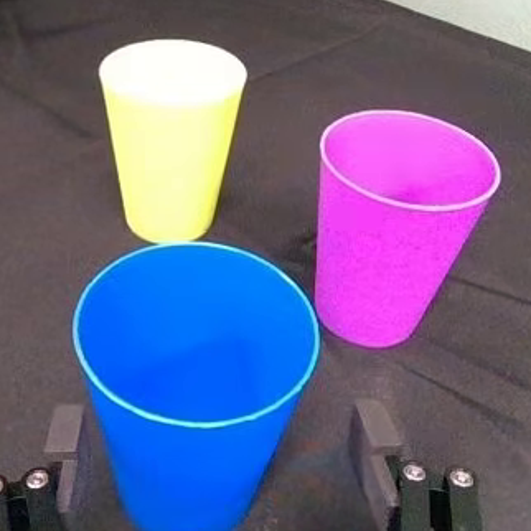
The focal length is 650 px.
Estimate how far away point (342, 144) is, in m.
0.26
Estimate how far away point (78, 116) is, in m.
0.41
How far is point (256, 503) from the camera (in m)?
0.21
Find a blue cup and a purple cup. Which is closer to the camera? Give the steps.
Blue cup: at (195, 337), depth ≈ 20.9 cm
Purple cup: at (408, 183), depth ≈ 27.0 cm
Depths: 20.9 < 27.0
Closer to the camera: blue cup
